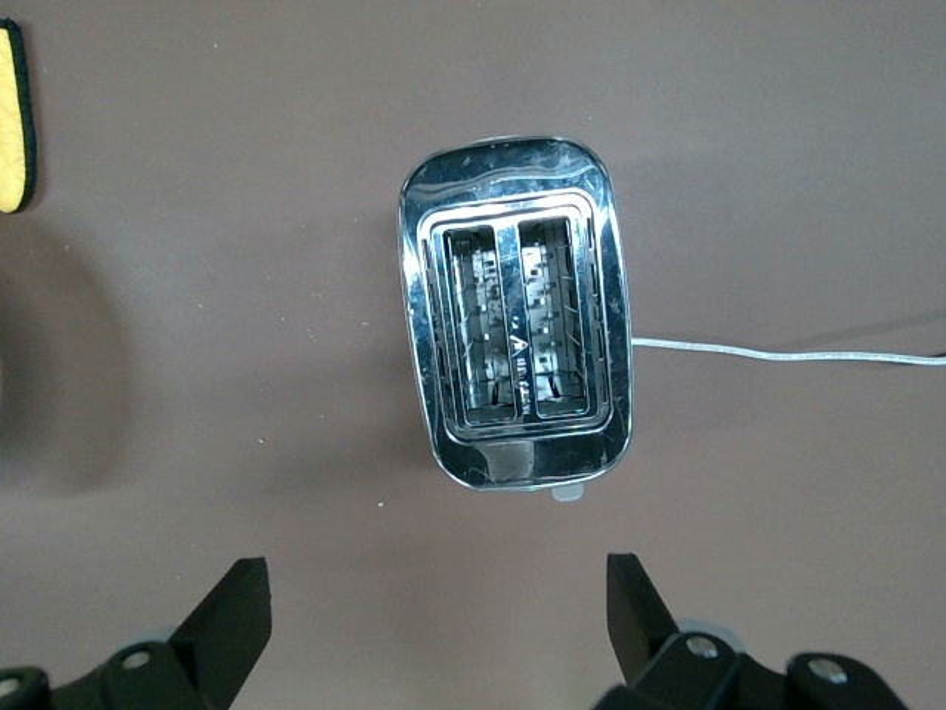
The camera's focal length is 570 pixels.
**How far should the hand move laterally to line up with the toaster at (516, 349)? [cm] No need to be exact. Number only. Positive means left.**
-4

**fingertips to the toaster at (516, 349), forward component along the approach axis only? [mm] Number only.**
251

